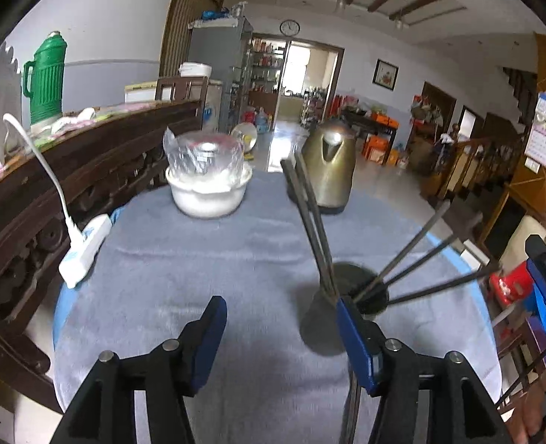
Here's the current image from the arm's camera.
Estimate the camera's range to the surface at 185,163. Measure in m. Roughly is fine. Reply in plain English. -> The surface at 185,163 lies at roughly 0.42 m from the camera.
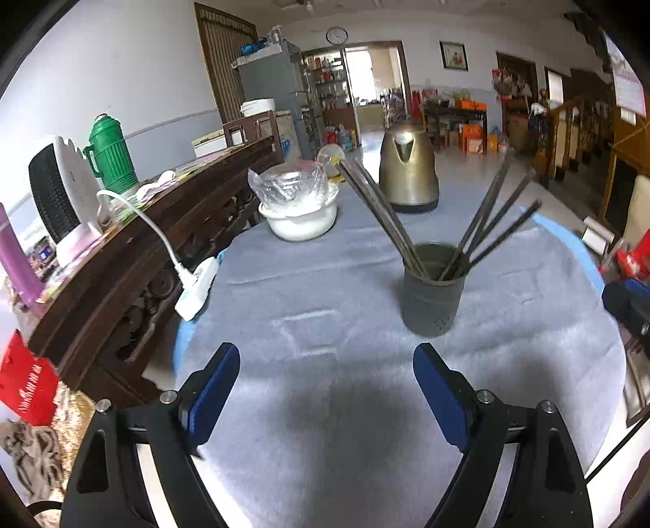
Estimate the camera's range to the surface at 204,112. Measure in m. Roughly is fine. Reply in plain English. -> The surface at 204,112 lies at roughly 1.82 m from the camera.
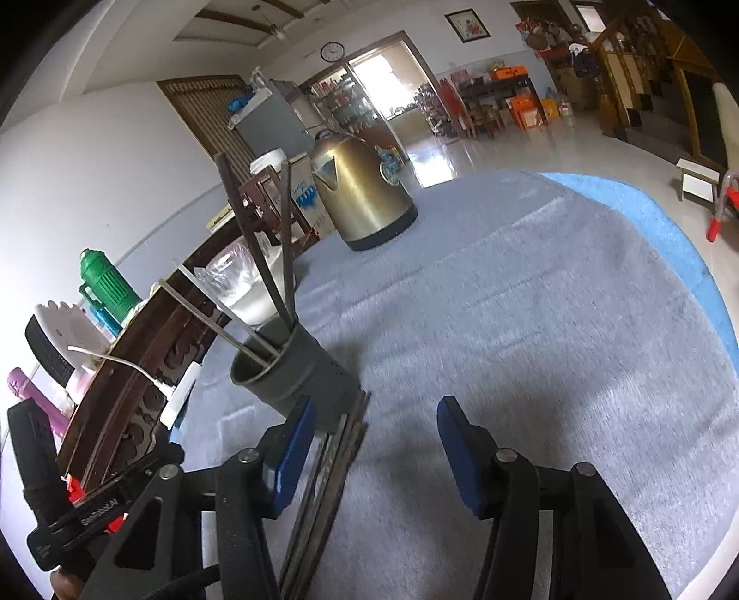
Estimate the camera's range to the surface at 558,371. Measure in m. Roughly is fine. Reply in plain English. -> The surface at 558,371 lies at roughly 0.19 m from the camera.
